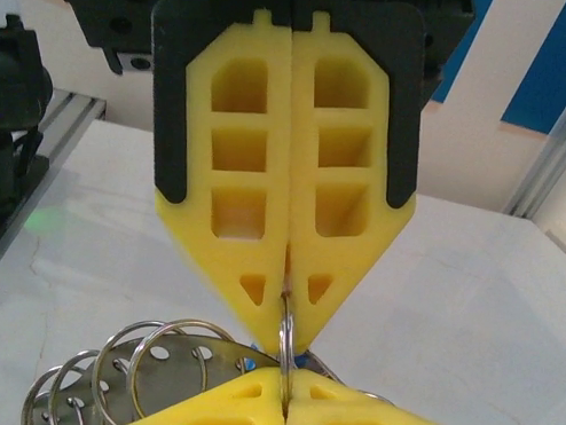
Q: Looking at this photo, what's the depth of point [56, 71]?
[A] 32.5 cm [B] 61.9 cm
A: [B]
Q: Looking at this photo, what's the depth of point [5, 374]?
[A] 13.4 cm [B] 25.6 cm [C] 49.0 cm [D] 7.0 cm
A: [B]
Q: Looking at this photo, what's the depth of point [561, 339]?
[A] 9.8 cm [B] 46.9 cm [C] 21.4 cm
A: [B]
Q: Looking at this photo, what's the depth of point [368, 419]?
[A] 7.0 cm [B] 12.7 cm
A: [A]
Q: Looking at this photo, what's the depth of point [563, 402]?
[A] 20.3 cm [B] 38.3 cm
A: [B]
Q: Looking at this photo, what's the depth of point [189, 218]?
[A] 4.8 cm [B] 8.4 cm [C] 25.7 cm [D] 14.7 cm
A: [B]
